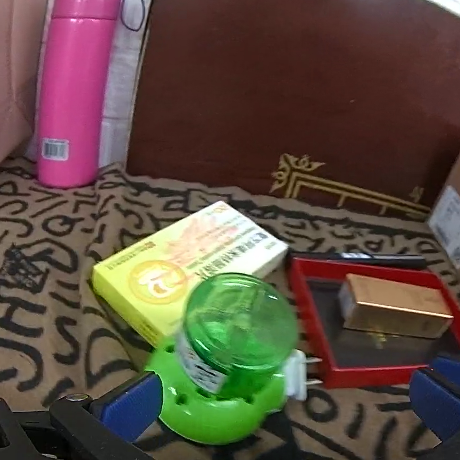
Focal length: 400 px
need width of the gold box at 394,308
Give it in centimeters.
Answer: I'd say 3.9 centimeters.
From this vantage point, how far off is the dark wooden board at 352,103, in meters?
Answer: The dark wooden board at 352,103 sits about 0.373 meters away.
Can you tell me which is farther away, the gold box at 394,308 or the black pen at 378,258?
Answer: The black pen is farther.
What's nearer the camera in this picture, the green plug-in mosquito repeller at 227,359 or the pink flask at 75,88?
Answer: the green plug-in mosquito repeller
